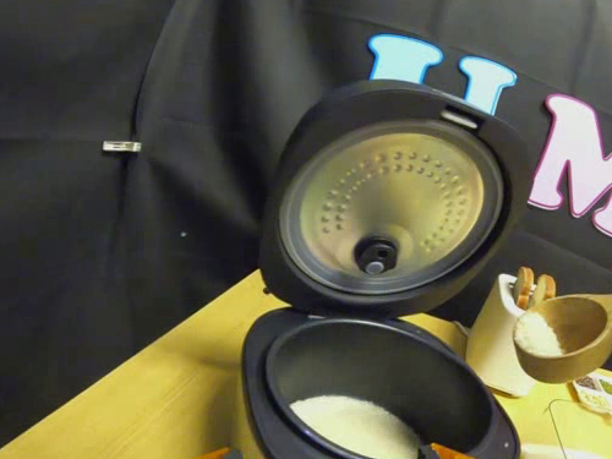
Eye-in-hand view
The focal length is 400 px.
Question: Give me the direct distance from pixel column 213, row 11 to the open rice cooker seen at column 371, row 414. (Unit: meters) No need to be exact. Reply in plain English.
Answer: Straight-line distance, pixel column 213, row 11 to the open rice cooker seen at column 371, row 414: 1.01 m.

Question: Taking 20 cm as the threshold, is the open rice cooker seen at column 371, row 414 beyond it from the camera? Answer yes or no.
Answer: Yes.

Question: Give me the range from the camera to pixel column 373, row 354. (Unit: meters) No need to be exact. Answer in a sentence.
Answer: Measured from the camera, pixel column 373, row 354 is 0.38 m away.

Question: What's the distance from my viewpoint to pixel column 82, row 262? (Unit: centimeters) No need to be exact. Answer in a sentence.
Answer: Seen from the camera, pixel column 82, row 262 lies at a depth of 81 cm.

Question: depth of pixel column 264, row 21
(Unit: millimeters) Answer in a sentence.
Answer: In this image, the depth of pixel column 264, row 21 is roughly 806 mm.

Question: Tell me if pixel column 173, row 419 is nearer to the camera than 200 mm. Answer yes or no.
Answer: No.

